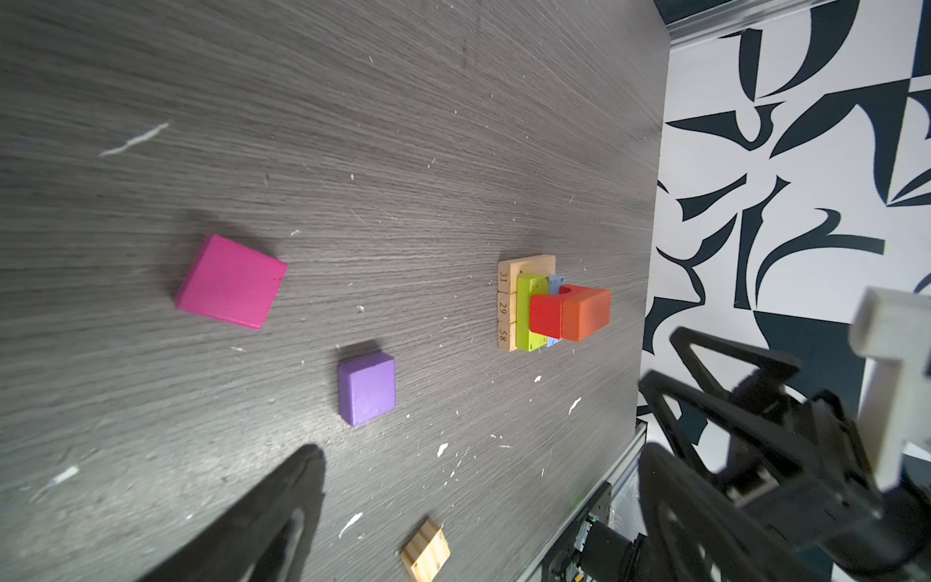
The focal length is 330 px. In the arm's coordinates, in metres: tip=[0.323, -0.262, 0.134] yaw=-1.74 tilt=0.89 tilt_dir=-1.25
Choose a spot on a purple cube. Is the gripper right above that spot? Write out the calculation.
Purple cube: at (366, 374)
Going straight down, the gripper lands at: (309, 365)
Error right in the image ~ 0.025 m
Error up in the image ~ -0.008 m
Image right, in the arm's axes = (cos(yaw), sin(yaw)) = (cos(-1.74), sin(-1.74)) = (-0.168, -0.986)
Image up, in the arm's axes = (-sin(yaw), cos(yaw)) = (0.986, -0.168)
Move = error right * image right + error up * image up = 0.025 * (-0.168, -0.986) + (-0.008) * (0.986, -0.168) = (-0.012, -0.023) m
Target = tip + move = (0.323, -0.262) + (-0.012, -0.023) = (0.311, -0.285) m
Length of the move = sqrt((-0.012)**2 + (-0.023)**2) = 0.026 m
Lined up (within 0.02 m)? 0.026 >= 0.02, so no
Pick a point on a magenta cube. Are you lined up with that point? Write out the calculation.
Magenta cube: at (231, 285)
Going straight down, the gripper lands at: (309, 365)
Error right in the image ~ -0.035 m
Error up in the image ~ 0.044 m
Image right, in the arm's axes = (cos(yaw), sin(yaw)) = (cos(-1.74), sin(-1.74)) = (-0.168, -0.986)
Image up, in the arm's axes = (-sin(yaw), cos(yaw)) = (0.986, -0.168)
Move = error right * image right + error up * image up = -0.035 * (-0.168, -0.986) + 0.044 * (0.986, -0.168) = (0.049, 0.027) m
Target = tip + move = (0.323, -0.262) + (0.049, 0.027) = (0.372, -0.235) m
Length of the move = sqrt(0.049**2 + 0.027**2) = 0.056 m
Lined up (within 0.02 m)? 0.056 >= 0.02, so no
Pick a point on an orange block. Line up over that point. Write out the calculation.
Orange block: at (586, 304)
Going straight down, the gripper lands at: (309, 365)
Error right in the image ~ 0.171 m
Error up in the image ~ 0.018 m
Image right, in the arm's axes = (cos(yaw), sin(yaw)) = (cos(-1.74), sin(-1.74)) = (-0.168, -0.986)
Image up, in the arm's axes = (-sin(yaw), cos(yaw)) = (0.986, -0.168)
Move = error right * image right + error up * image up = 0.171 * (-0.168, -0.986) + 0.018 * (0.986, -0.168) = (-0.011, -0.172) m
Target = tip + move = (0.323, -0.262) + (-0.011, -0.172) = (0.312, -0.434) m
Length of the move = sqrt((-0.011)**2 + (-0.172)**2) = 0.172 m
Lined up before moving (within 0.02 m)? 0.172 >= 0.02, so no
